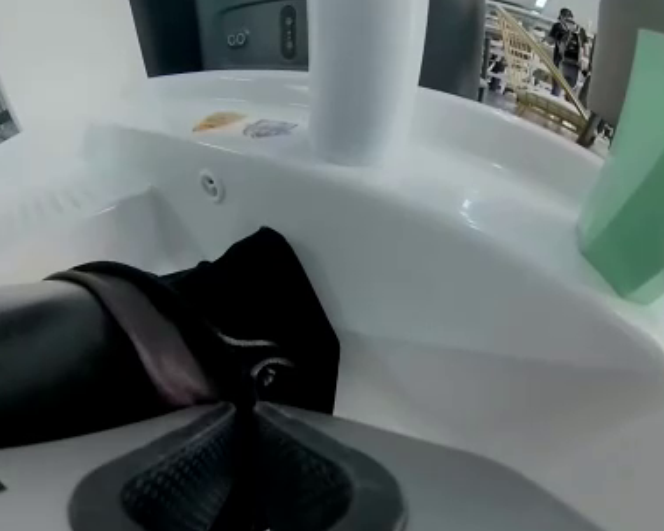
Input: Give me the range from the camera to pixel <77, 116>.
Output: around 0.237 meters
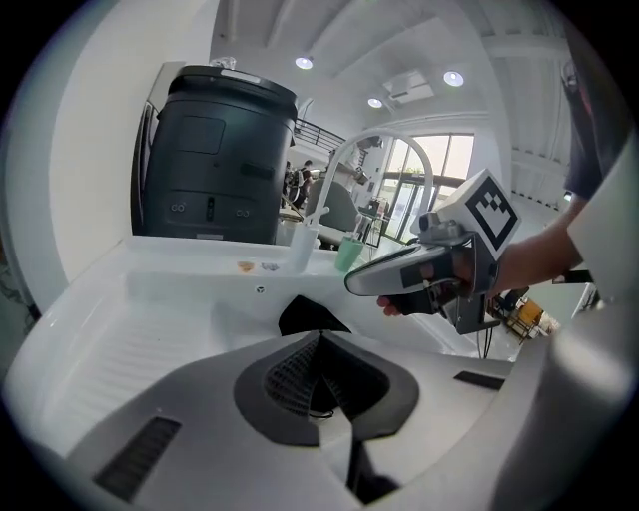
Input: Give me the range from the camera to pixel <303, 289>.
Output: around 0.362 meters
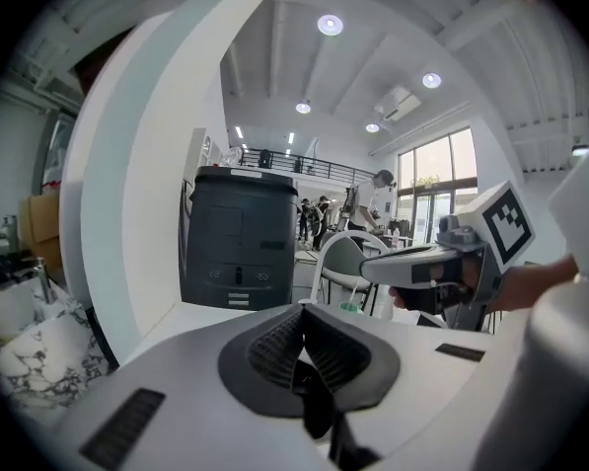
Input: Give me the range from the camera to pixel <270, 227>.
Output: around 0.685 meters
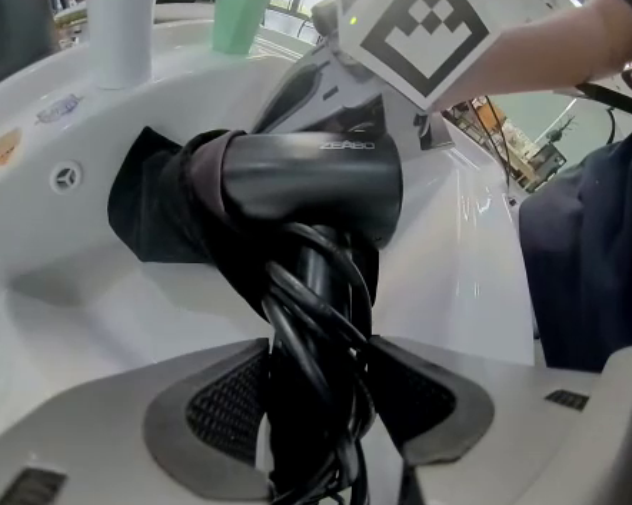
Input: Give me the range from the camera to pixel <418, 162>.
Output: around 0.260 meters
